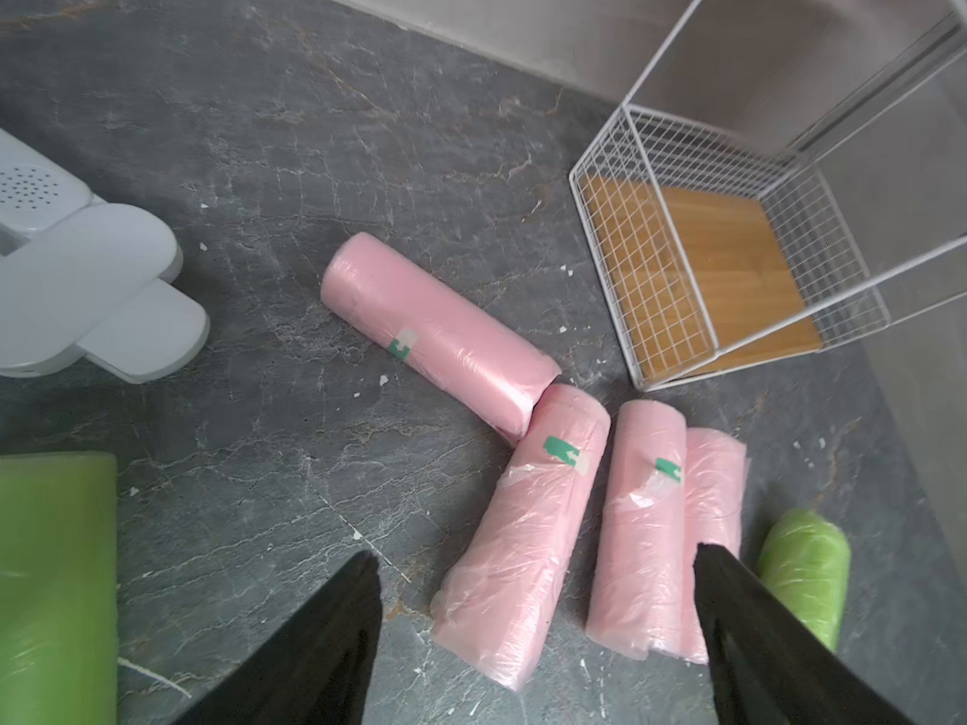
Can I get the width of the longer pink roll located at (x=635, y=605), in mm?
48 millimetres
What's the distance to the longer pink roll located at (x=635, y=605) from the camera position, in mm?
217 millimetres
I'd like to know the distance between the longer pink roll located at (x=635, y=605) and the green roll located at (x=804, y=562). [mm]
160 millimetres
